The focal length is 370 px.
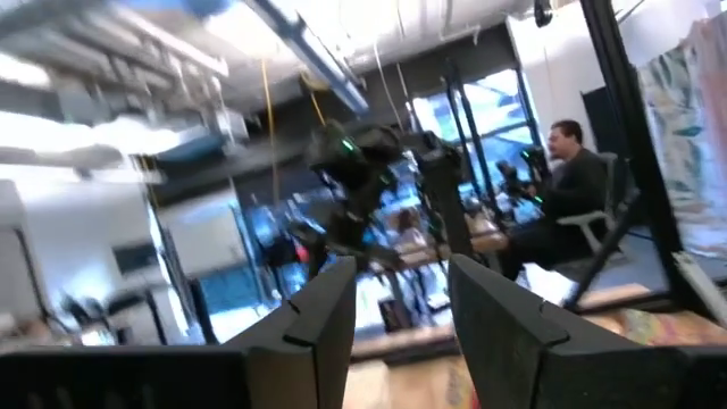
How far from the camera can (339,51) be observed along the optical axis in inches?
144.59

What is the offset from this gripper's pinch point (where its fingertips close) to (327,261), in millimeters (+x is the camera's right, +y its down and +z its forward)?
(-67, 57, 417)

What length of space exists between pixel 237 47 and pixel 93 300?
8.817 ft

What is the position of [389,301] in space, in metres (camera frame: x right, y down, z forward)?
(0.152, 0.651, 2.572)

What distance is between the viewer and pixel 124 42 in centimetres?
294.9

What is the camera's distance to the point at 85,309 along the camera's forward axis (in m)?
3.269

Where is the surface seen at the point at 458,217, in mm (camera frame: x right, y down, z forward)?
(186, 19, 751)

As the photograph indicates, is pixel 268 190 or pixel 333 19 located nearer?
pixel 333 19

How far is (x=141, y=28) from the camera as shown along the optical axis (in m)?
2.869

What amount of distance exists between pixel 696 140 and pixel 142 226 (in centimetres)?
509.8

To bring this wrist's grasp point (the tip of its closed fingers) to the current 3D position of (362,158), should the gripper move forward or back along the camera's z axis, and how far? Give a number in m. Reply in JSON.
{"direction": "forward", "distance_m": 0.393}

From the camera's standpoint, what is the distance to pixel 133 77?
335.6 centimetres

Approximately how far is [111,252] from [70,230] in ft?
1.406

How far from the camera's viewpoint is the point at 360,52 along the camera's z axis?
377.9 cm

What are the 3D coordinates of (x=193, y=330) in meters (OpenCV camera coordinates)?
(-1.936, 1.357, 4.078)

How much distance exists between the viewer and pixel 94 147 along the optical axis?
3845 mm

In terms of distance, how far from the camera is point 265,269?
4324mm

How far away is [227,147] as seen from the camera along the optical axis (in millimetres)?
4502

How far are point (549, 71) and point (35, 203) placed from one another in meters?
4.980

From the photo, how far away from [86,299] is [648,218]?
162.54 inches

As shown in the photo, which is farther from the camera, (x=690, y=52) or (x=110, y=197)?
(x=110, y=197)

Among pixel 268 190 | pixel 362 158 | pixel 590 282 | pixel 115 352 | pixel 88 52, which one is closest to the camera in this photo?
pixel 115 352

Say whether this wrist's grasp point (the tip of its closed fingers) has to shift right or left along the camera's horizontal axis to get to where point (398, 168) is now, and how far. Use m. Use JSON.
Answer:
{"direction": "right", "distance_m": 0.037}

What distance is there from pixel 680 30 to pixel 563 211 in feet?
5.475

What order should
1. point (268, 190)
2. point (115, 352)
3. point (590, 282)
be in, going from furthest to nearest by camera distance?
point (268, 190) > point (590, 282) > point (115, 352)

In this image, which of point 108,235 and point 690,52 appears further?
point 108,235

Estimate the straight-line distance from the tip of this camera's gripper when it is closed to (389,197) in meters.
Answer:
0.434
